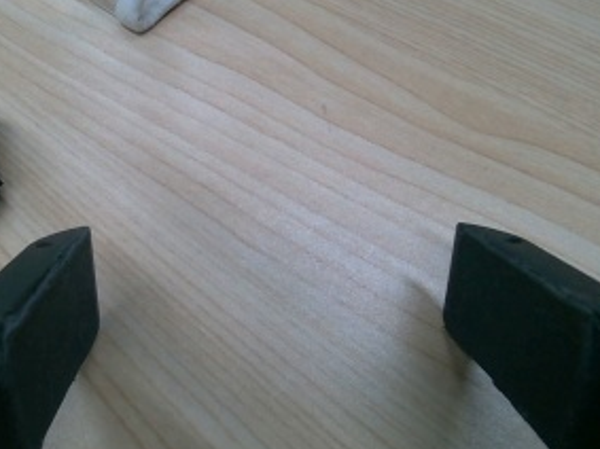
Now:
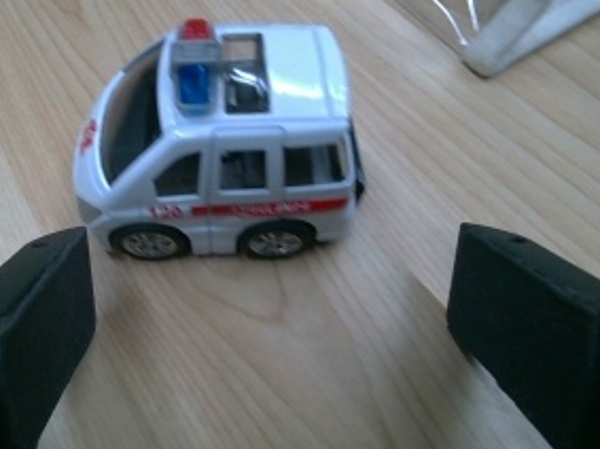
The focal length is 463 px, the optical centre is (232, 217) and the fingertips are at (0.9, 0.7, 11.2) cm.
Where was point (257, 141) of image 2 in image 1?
out of view
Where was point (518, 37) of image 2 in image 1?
out of view
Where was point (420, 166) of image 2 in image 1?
[79, 127]
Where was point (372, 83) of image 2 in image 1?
[33, 63]
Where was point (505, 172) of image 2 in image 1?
[157, 112]
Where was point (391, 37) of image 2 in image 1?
[55, 16]
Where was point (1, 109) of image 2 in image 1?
out of view
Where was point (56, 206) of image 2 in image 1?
out of view
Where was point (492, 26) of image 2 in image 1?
out of view
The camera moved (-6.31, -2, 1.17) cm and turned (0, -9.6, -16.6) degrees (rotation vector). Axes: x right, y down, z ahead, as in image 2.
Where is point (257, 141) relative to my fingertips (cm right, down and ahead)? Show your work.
Same point in image 1: out of view, so can't triangulate
Estimated depth: about 8.3 cm
Right of the camera = (x - centre x) * depth / focal length = (257 - 232) * 8.3 / 463 = 0.4 cm
Down from the camera = (y - centre y) * depth / focal length = (141 - 217) * 8.3 / 463 = -1.4 cm
From the fingertips = (right, down, depth) - fingertips = (0.4, -1.4, 8.3) - (0.9, 0.7, 11.2) = (-0.5, -2.1, -2.9) cm
Between the fingers? no
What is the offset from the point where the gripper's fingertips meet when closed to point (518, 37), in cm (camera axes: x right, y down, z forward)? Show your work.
Same point in image 1: out of view, so can't triangulate
Estimated depth: about 12.9 cm
Right of the camera: about 8.1 cm
Down from the camera: about -5.1 cm
From the fingertips = (right, down, depth) - fingertips = (8.1, -5.1, 12.9) - (0.9, 0.7, 11.2) = (7.2, -5.8, 1.7) cm
Between the fingers? no
